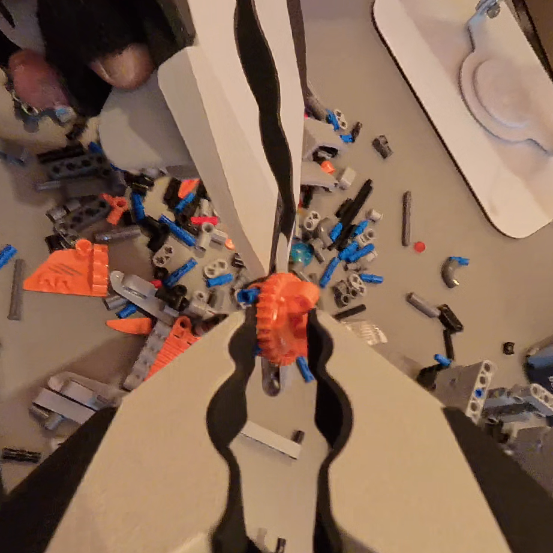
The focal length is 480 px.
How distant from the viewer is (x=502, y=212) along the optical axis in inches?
15.73

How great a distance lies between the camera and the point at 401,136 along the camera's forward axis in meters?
0.39

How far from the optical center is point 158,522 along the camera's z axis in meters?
0.07

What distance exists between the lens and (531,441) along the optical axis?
0.27 metres

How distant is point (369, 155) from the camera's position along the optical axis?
37.1 cm

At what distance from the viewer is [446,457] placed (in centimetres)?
7.8

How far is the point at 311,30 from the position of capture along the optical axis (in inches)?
15.46

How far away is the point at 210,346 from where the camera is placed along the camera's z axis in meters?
0.11

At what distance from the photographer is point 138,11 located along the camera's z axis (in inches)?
5.92
